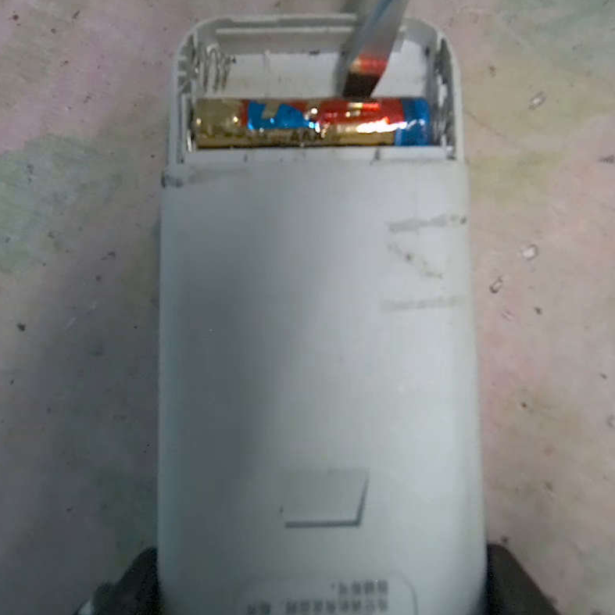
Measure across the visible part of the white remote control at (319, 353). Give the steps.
Real size ≈ 5.3 cm
Endpoints: (159, 353), (476, 353)
Size in pixels = 476 - 159 = 317 px
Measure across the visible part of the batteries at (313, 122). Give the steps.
Real size ≈ 4.4 cm
Endpoints: (190, 123), (433, 122)
Size in pixels = sqrt((433 - 190)^2 + (123 - 122)^2) = 243 px
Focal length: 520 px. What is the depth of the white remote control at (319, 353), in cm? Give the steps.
Depth = focal length * real size / size in pixels = 520 * 5.3 / 317 = 8.7 cm
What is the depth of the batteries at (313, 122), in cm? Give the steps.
Depth = focal length * real size / size in pixels = 520 * 4.4 / 243 = 9.4 cm
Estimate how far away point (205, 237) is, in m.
0.09
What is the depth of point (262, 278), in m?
0.09
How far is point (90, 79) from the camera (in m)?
0.13
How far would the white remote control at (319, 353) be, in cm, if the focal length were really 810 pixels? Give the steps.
Depth = focal length * real size / size in pixels = 810 * 5.3 / 317 = 13.5 cm
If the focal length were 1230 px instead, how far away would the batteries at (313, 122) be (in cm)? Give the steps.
Depth = focal length * real size / size in pixels = 1230 * 4.4 / 243 = 22.3 cm
